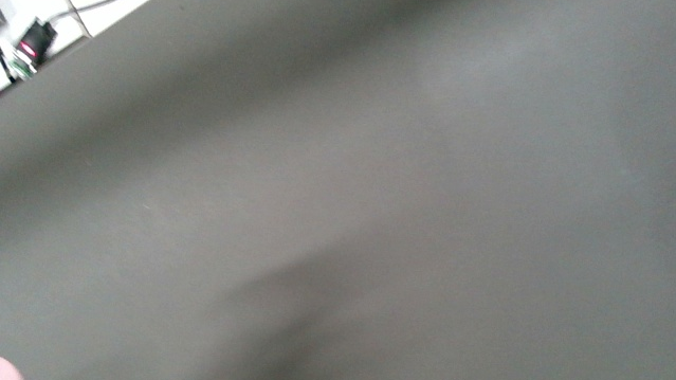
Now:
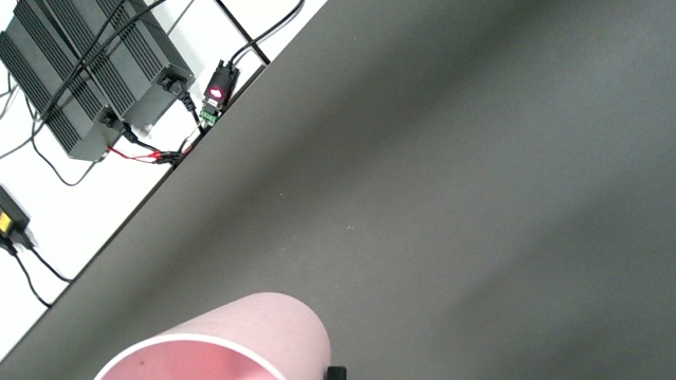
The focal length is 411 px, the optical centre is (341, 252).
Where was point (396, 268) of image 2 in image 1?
[179, 247]
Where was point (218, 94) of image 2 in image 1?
[31, 51]
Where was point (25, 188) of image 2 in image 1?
out of view
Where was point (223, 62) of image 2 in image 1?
[39, 21]
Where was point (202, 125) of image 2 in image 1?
[13, 75]
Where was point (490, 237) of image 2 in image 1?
[252, 238]
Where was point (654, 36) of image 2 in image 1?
[383, 120]
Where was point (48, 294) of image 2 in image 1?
out of view
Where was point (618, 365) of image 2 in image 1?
[322, 343]
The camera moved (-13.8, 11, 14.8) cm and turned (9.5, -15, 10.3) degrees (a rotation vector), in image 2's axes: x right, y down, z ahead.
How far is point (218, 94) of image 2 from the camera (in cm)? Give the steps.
Same point in image 1: (31, 51)
Lens distortion: small
With the camera's turn undone = (31, 51) rotated by (-9.5, 15, -10.3) degrees = (166, 189)
Shift in y = 189 − 94 = 95 px
Pixels from centre = 189 − 252 = -63 px
Depth = (focal length × move down − pixels from centre × move ahead) ÷ shift = (411 × 11 − (-63) × 14.8) ÷ 95 = (4521 − (-932.4)) ÷ 95 = 5453.4 ÷ 95 = 57.4 cm
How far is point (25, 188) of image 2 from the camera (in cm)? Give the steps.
Same point in image 1: out of view, so can't triangulate
Depth ≈ 71.9 cm
